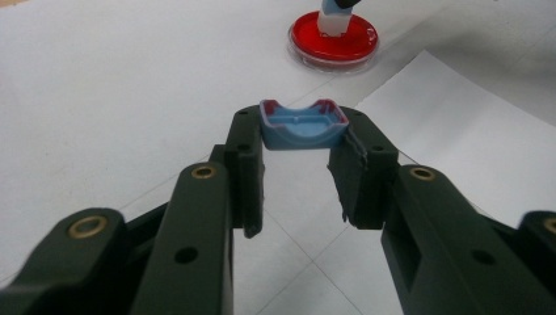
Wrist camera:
Prompt: Order the shallow blue cap at pixel (302, 124) and the spot at (129, 34) by distance to the camera: which is closest?
Response: shallow blue cap at pixel (302, 124)

Prompt: Depth of the spot at (306, 229) from the viewer in cm? Roughly is fine.
Response: 16

Prompt: Of the red dish at pixel (335, 41) and the spot at (0, 230), which is a longer way from the camera?
Response: red dish at pixel (335, 41)

